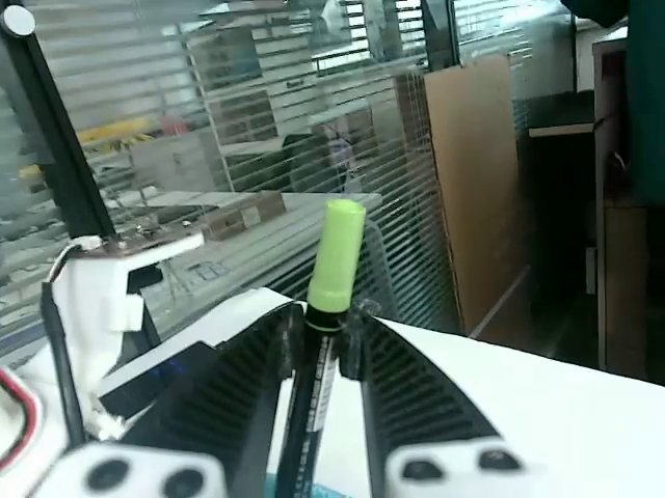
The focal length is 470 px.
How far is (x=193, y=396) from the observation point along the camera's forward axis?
0.311 ft

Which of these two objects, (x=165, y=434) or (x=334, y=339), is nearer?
(x=165, y=434)

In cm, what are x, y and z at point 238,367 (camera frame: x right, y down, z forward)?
(-2.3, 2.7, 10.5)

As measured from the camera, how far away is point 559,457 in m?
0.350

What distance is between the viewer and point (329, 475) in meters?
0.376

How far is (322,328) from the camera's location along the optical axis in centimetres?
12.5

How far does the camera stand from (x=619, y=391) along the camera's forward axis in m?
0.396

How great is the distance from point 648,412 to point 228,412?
0.396m

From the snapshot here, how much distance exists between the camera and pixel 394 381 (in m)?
0.101

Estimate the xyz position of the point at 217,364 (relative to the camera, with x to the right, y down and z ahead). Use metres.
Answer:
(-0.028, 0.026, 0.105)

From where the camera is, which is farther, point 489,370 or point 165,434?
point 489,370

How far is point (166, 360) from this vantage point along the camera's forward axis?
0.593 m

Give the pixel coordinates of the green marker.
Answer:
[336, 258]

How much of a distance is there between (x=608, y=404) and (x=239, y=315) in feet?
1.465

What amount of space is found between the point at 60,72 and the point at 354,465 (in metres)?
0.640

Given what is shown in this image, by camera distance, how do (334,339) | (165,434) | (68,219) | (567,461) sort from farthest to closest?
(68,219)
(567,461)
(334,339)
(165,434)

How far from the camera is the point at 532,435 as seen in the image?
14.67 inches

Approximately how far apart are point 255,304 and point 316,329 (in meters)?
0.559
